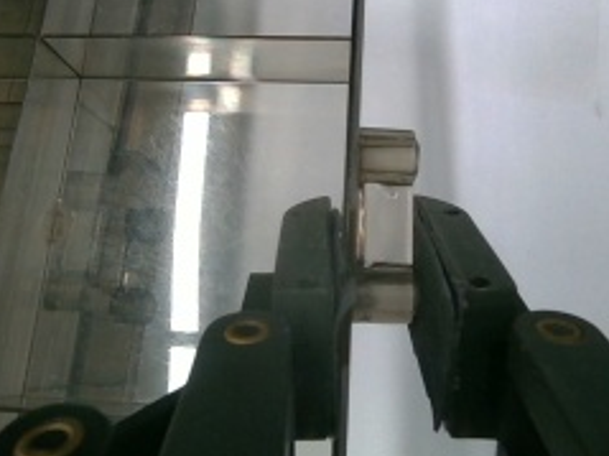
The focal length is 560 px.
**Tell me the distance from the viewpoint to the point at (x=403, y=187). Use a full sentence.**
Along the camera's viewing axis, the point at (x=403, y=187) is 0.090 meters out.

**Looking at this photo, what's the depth of the point at (x=485, y=136)? Use a full sentence.**
The distance between the lens and the point at (x=485, y=136) is 0.186 meters.

**Camera distance of the point at (x=373, y=179)? Tell me briefly.**
The point at (x=373, y=179) sits 0.091 meters from the camera.

**Which one is farther, camera-wise: the point at (x=322, y=373) or the point at (x=434, y=449)? Use a full sentence.**
Looking at the point at (x=322, y=373) and the point at (x=434, y=449), the one further back is the point at (x=434, y=449).

**what is distance of the point at (x=363, y=245) to the camera
Use a full sentence.**
The range from the camera to the point at (x=363, y=245) is 0.089 meters.

**distance camera the point at (x=470, y=133)
Use a full sentence.**
The photo places the point at (x=470, y=133) at a depth of 0.187 meters.

